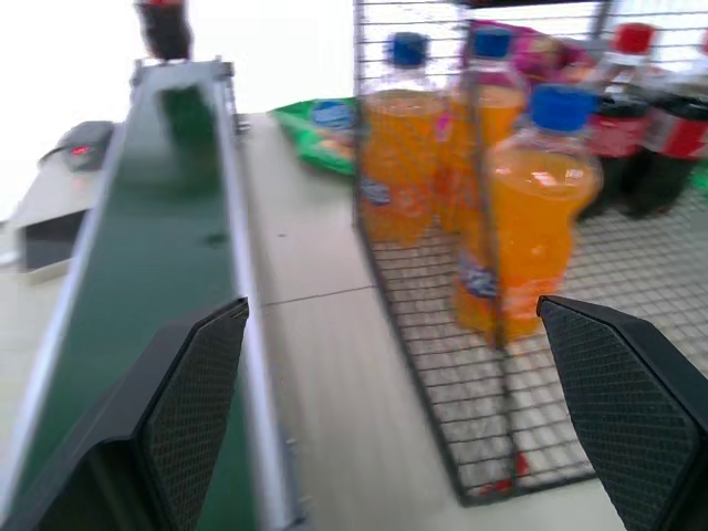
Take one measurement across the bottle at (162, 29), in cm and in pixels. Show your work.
Real span ~ 5.3 cm
Opposite edges: (141, 33), (188, 25)
Apparent span = sqrt((188 - 141)**2 + (33 - 25)**2) = 48 px
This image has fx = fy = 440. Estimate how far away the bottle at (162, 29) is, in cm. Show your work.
Depth = focal length * real span / apparent span = 440 * 5.3 / 48 = 48.6 cm
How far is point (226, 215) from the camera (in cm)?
29.2
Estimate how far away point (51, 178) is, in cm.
47.9
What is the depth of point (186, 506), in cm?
6.8
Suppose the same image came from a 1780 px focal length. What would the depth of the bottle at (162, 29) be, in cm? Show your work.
Depth = focal length * real span / apparent span = 1780 * 5.3 / 48 = 196.5 cm
